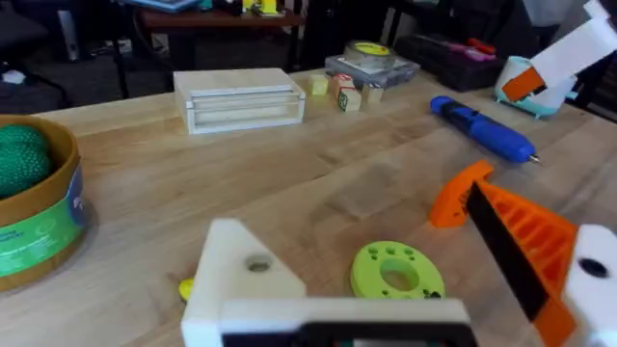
To fit around the bright blue pen-shaped power screwdriver, the fingers should spread 1.7 in.
Judging from the image, the bright blue pen-shaped power screwdriver is about 8.2 in long.
Measured from the camera, the bright blue pen-shaped power screwdriver is 22.8 in away.
